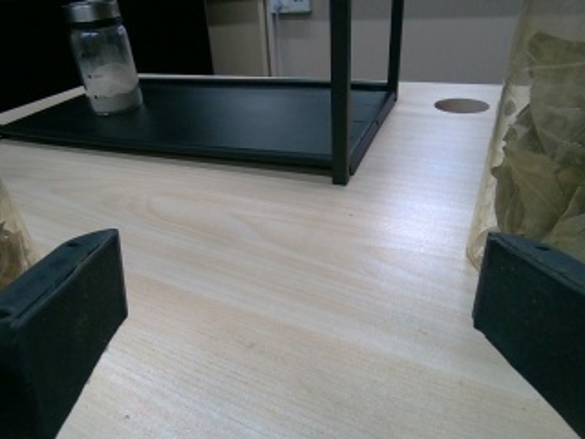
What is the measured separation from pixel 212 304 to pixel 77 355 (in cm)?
11.6

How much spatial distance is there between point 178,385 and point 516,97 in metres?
0.17

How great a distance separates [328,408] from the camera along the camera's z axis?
141 mm

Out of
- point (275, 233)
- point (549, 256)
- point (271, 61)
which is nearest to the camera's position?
point (549, 256)

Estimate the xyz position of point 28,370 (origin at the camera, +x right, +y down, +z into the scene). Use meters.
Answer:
(-0.040, 0.023, 0.057)

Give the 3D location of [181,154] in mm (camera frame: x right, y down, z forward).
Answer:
(-94, -55, 330)

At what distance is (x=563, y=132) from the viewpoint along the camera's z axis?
5.87 inches

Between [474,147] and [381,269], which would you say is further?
[474,147]

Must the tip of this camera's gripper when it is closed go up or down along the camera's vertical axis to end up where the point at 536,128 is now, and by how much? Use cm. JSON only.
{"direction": "up", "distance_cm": 4.0}

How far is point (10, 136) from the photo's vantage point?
40.1 cm

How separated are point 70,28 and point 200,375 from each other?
39.1 centimetres

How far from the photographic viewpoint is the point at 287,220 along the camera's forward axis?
9.60 inches

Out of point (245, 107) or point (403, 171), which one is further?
point (245, 107)

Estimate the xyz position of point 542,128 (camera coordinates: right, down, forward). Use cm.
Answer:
(9.2, -3.4, 15.4)

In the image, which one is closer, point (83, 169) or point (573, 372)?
point (573, 372)

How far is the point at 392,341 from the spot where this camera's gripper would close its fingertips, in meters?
0.08

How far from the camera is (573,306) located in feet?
0.24

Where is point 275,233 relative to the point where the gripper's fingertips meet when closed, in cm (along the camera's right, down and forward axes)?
(-1.0, 0.1, 12.0)

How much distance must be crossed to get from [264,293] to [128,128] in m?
0.28

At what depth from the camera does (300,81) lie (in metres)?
0.46

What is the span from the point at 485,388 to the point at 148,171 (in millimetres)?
269

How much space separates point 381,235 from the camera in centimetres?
22.7

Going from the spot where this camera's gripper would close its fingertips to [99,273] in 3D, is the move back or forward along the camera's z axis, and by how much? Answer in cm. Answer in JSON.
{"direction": "back", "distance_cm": 3.5}

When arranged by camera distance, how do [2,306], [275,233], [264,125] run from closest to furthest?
[2,306] < [275,233] < [264,125]

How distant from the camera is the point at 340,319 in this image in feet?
0.58

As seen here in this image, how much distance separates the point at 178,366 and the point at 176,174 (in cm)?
18.4

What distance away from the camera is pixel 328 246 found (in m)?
0.22
